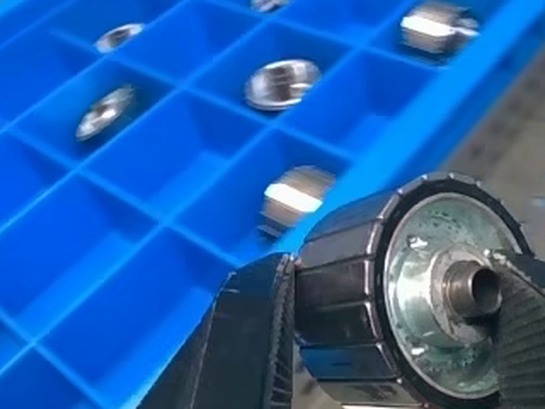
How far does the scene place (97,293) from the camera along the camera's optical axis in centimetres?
23.3

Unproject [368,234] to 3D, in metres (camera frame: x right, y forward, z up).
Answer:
(0.013, 0.094, -0.004)

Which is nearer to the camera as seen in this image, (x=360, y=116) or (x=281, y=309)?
(x=281, y=309)

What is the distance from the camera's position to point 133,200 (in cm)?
26.6

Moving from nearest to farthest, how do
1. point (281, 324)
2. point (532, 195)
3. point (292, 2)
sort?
point (281, 324) < point (532, 195) < point (292, 2)

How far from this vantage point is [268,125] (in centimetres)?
28.2

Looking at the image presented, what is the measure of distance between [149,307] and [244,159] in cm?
6.8

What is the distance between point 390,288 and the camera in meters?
0.093

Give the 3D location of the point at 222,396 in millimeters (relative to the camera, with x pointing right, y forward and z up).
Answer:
(-5, 67, -19)

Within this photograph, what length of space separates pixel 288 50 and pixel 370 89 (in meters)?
0.048

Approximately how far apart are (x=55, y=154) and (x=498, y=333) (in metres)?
0.248

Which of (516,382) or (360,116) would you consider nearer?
(516,382)

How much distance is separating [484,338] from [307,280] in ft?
0.088

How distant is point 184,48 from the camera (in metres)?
0.359

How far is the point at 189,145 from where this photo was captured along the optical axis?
0.315m

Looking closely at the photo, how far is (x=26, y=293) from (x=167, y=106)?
9.8cm

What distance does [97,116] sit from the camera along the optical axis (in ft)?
1.082

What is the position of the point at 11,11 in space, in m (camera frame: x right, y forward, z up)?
(-0.132, 0.347, 0.098)

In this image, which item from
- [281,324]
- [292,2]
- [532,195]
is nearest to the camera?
[281,324]

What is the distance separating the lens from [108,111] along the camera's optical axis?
330 millimetres

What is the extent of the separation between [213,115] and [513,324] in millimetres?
230

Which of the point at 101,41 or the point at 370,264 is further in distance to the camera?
the point at 101,41

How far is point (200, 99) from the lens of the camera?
0.302 meters
